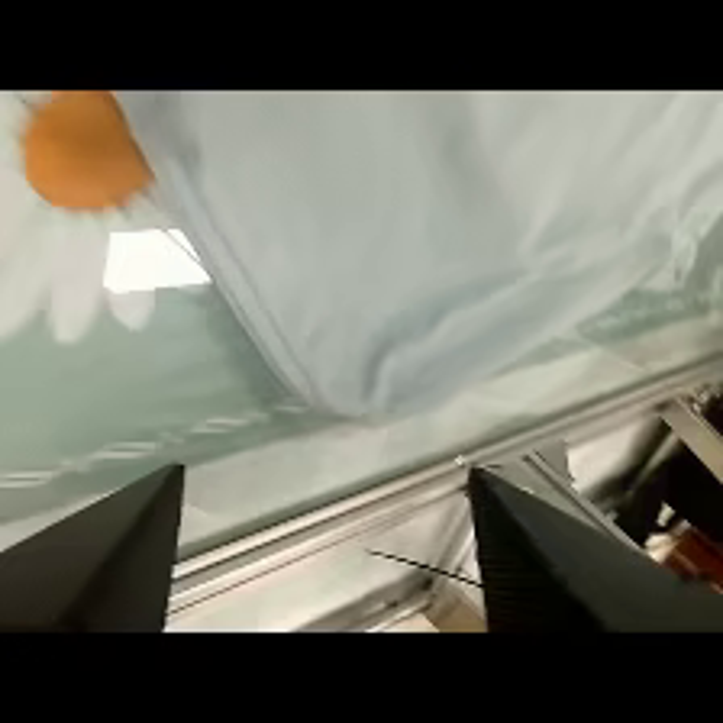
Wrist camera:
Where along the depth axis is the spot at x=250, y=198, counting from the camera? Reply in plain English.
Depth: 0.231 m.

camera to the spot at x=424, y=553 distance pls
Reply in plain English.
Estimated at 0.479 m.

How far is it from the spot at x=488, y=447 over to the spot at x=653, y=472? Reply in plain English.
They're about 0.300 m apart.

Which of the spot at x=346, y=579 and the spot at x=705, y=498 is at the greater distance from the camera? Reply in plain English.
The spot at x=705, y=498 is the more distant one.

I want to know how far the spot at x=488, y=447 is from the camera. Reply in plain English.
That's 0.435 m.

